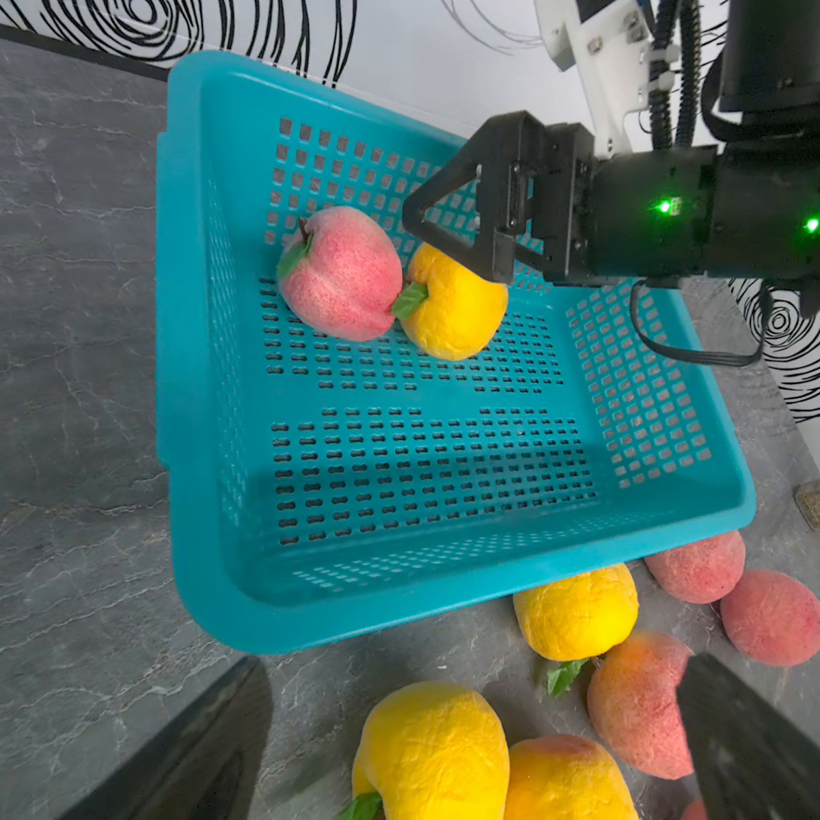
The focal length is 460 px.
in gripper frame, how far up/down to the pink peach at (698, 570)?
The gripper should go 171 millimetres down.
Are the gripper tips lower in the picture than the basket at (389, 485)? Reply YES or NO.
YES.
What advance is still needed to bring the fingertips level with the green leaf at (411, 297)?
238 millimetres ahead.
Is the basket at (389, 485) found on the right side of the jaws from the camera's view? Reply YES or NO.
NO
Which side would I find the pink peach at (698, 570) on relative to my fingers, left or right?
Hmm, right.
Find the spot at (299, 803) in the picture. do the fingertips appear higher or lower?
In the picture, the fingertips appear higher than the spot at (299, 803).
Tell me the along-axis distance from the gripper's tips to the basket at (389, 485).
Something like 184 millimetres.
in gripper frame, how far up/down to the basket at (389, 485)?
Go 85 millimetres down.
